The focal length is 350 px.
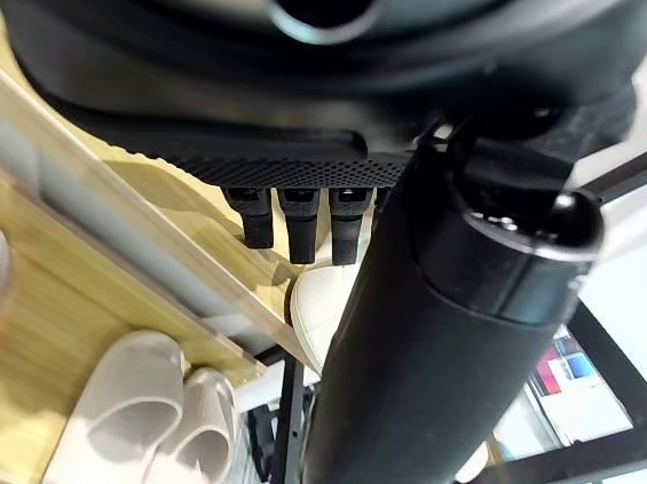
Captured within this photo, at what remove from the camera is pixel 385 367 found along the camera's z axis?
67 millimetres

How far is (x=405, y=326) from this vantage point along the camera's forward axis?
2.41 inches

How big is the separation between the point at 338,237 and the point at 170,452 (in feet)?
1.200

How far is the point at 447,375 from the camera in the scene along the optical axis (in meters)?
0.062

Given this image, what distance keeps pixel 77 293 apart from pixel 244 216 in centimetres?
36.5

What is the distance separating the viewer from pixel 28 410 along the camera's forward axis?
12.99 inches

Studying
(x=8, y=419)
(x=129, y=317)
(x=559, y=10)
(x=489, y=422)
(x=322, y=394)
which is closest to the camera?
(x=559, y=10)

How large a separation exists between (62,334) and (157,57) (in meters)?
0.437

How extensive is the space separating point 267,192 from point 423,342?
0.090m

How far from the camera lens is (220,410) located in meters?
0.429

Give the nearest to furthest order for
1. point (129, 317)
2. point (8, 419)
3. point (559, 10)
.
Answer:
point (559, 10) < point (8, 419) < point (129, 317)

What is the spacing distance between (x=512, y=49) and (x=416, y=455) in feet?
0.252

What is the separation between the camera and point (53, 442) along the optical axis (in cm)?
33.2

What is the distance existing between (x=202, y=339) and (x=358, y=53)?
0.469 metres

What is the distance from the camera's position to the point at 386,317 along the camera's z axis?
64mm

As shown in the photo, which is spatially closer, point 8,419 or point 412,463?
point 412,463

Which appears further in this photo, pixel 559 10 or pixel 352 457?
pixel 352 457

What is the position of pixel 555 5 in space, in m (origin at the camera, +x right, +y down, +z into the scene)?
(0.027, -0.027, 0.040)

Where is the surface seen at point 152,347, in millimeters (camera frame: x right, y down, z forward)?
(-197, 122, 405)

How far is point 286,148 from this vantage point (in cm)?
6.2

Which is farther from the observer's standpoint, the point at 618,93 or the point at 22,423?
the point at 22,423

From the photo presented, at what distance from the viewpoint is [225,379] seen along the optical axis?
466mm

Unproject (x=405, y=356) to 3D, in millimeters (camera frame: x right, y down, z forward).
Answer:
(15, 21, 63)
